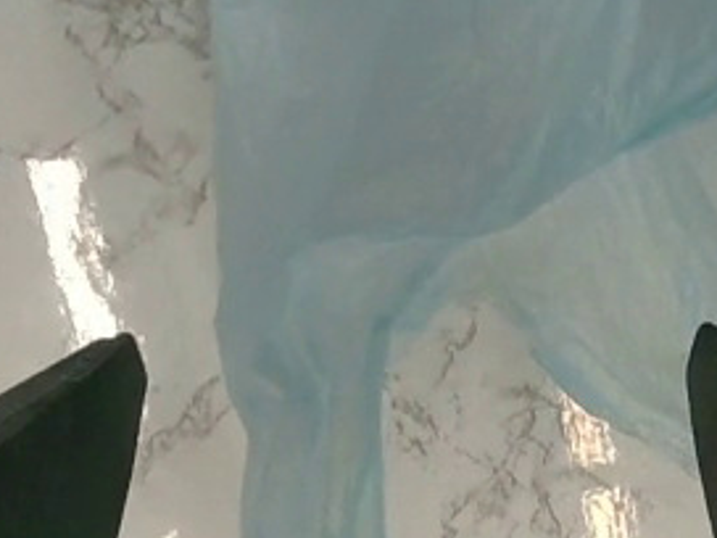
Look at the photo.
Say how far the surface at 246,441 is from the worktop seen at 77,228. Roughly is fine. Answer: 8 cm
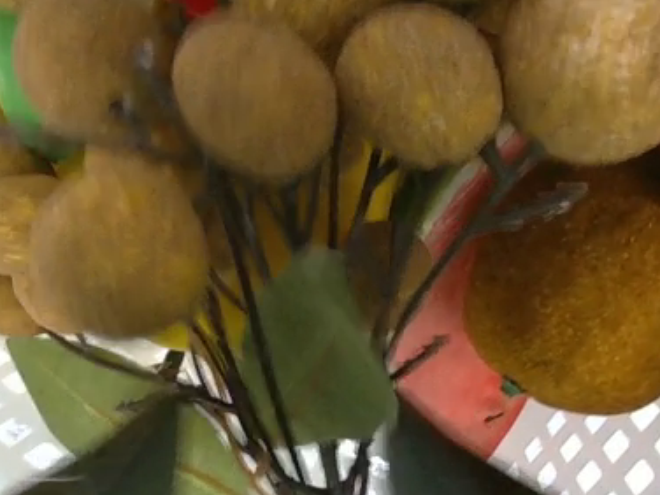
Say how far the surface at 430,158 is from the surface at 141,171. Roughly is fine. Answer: 4 cm
